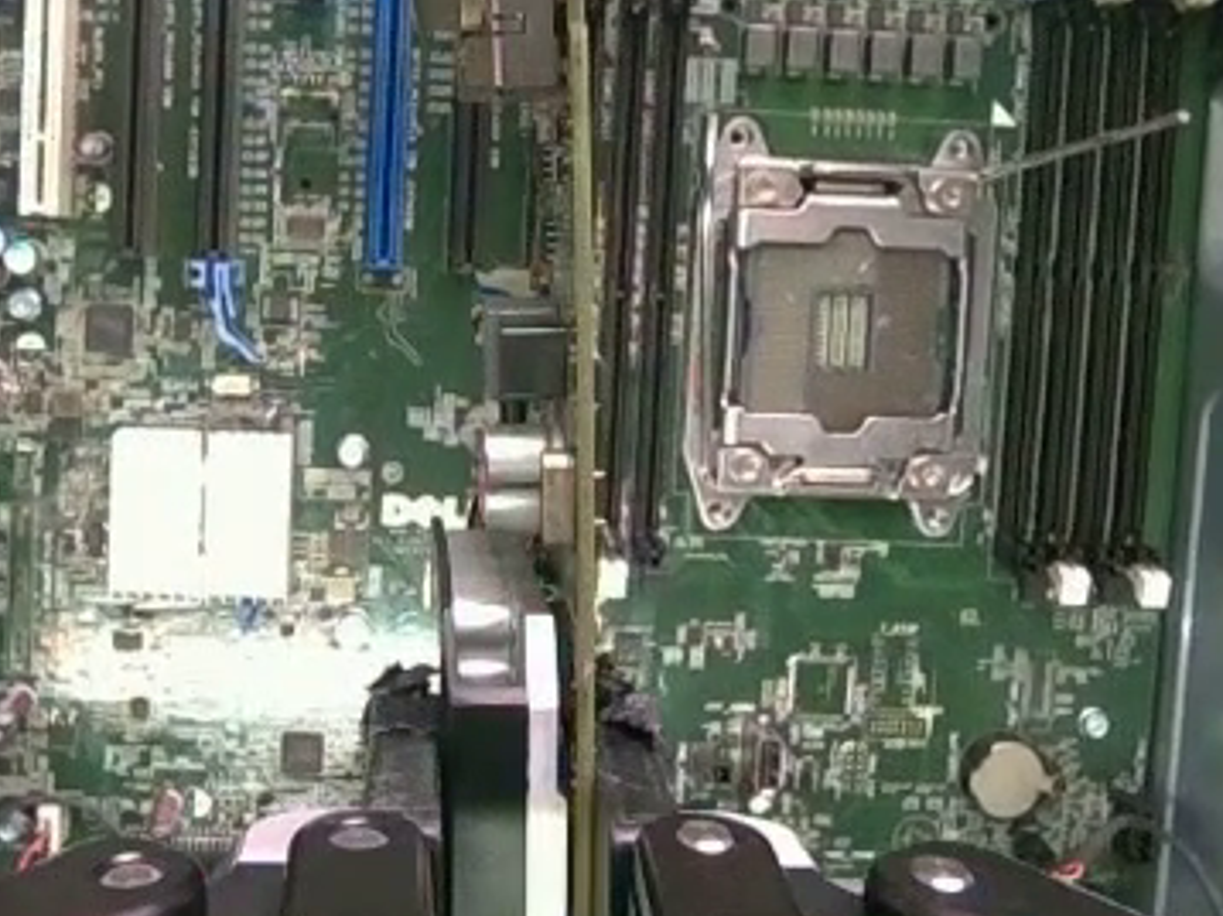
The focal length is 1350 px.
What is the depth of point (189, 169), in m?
0.331
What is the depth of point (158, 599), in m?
0.335
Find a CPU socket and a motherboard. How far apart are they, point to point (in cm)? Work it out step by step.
CPU socket: pixel (842, 271), depth ≈ 33.6 cm
Motherboard: pixel (889, 63), depth ≈ 33.1 cm
Offset across the image ≈ 5.2 cm
Depth offset = 33.6 - 33.1 = 0.5 cm
Straight-line distance = √(offset across the image² + depth offset²) = √(5.2² + 0.5²) = 5.2 cm
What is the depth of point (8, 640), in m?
0.337
